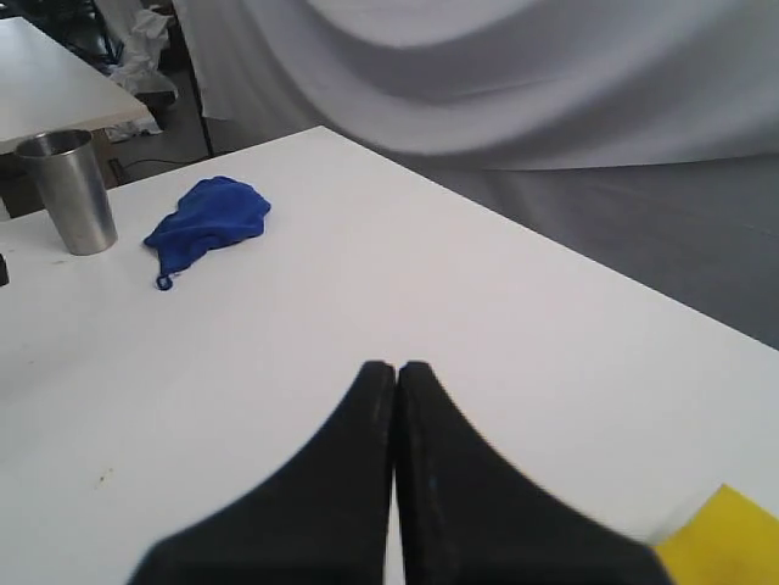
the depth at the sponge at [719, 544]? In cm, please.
About 37.5 centimetres.

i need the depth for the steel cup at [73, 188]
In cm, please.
About 72.6 centimetres.

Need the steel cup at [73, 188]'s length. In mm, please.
About 157 millimetres.

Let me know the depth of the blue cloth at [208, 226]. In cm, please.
About 77.8 centimetres.

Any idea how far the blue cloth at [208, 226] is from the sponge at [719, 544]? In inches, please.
About 25.1 inches.

